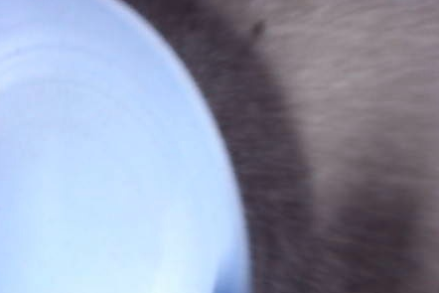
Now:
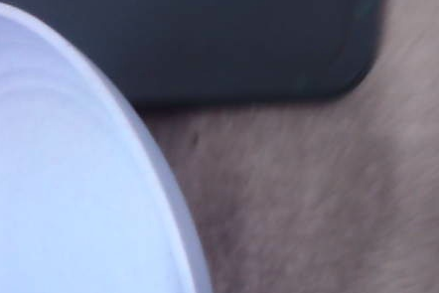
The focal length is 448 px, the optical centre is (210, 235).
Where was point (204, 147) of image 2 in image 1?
[277, 39]
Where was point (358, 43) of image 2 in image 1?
out of view
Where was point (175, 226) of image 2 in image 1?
moved
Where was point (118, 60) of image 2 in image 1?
out of view
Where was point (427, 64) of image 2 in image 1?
out of view
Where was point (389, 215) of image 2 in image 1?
out of view
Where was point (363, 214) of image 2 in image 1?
out of view
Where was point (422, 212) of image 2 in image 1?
out of view
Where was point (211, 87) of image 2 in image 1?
out of view
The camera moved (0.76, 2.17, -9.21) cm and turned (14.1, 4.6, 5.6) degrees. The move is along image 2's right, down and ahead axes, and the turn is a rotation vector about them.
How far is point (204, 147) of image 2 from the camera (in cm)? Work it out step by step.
Match in image 1: (277, 39)
Lens distortion: small
With the camera's turn undone = (277, 39) rotated by (-14.1, -4.6, -5.6) degrees = (224, 157)
Parallax in x = 224 − 204 = 20 px
Pixels from centre = 224 − 210 = 14 px
Depth = (focal length × move right − pixels from centre × move ahead) ÷ parallax = (448 × 0.76 − 14 × (-9.21)) ÷ 20 = (340.48 − (-128.94)) ÷ 20 = 469.42 ÷ 20 = 23.5 cm
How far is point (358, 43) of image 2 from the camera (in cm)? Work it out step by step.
Match in image 1: out of view, so can't triangulate
Estimated depth ≈ 20.3 cm
